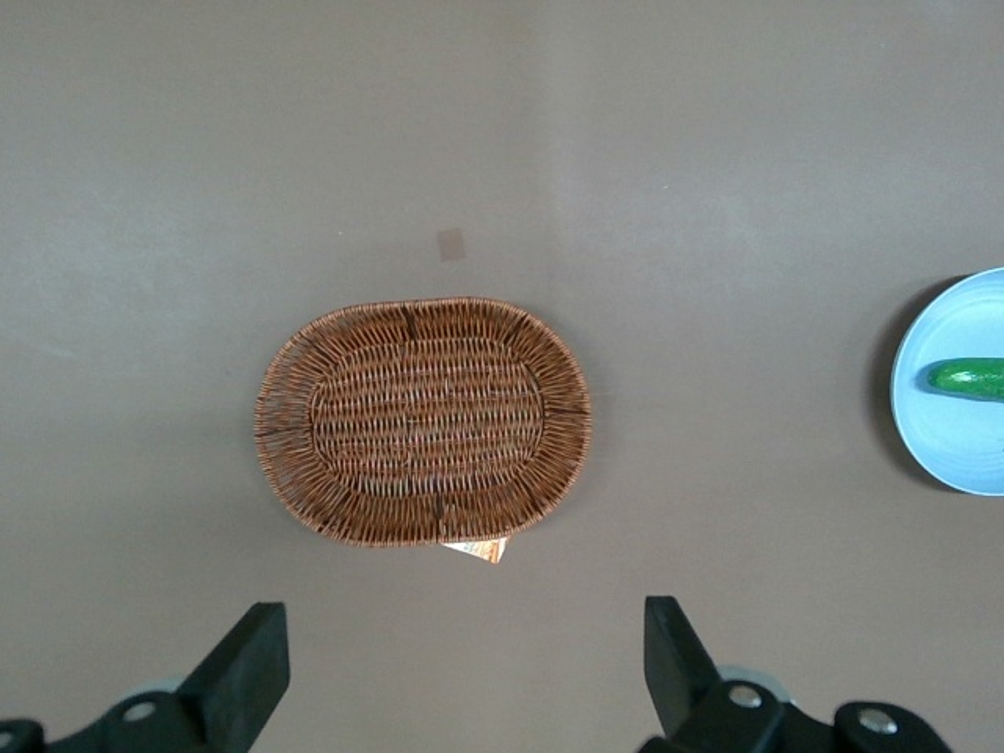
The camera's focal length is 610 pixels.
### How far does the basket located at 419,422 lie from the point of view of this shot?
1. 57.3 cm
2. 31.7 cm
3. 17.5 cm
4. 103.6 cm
1. 57.3 cm

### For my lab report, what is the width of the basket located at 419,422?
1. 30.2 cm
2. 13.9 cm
1. 30.2 cm

